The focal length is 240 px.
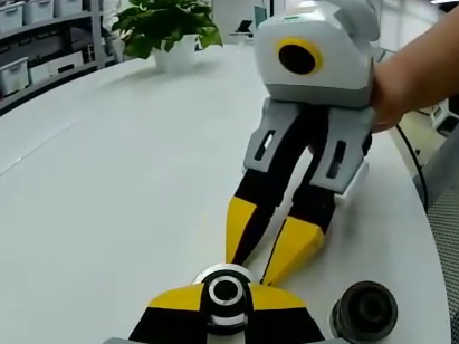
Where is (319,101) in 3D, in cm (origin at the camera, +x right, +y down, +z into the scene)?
(6.0, -4.8, 14.6)

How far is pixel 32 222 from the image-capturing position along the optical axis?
17.6 centimetres

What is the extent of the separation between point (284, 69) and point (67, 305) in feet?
0.696

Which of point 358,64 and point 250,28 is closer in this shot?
point 358,64

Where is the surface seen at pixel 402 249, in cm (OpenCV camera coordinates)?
(14.7, 6.5, 15.3)

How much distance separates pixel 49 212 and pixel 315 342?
0.250 metres

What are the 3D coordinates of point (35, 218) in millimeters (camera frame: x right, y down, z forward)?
(-203, 46, 181)

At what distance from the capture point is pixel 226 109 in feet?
1.318

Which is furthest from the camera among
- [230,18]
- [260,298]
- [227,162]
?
[230,18]

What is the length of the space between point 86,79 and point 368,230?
3.495 feet

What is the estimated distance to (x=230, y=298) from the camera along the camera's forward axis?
117 mm

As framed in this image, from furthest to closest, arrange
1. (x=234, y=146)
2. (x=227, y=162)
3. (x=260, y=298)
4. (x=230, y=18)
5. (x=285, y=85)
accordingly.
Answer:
(x=230, y=18) > (x=234, y=146) > (x=227, y=162) > (x=285, y=85) > (x=260, y=298)

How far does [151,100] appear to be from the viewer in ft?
1.528

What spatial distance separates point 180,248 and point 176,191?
67mm

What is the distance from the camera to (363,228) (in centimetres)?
17.7

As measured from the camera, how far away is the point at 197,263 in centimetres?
15.5

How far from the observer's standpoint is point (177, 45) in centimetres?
67.1

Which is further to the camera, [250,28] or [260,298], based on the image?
[250,28]

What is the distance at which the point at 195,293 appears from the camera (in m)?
0.096

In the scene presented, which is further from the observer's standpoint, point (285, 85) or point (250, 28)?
point (250, 28)

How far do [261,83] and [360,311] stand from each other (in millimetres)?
556

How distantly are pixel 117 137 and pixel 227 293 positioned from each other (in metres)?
0.285

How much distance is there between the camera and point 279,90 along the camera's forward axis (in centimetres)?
15.5
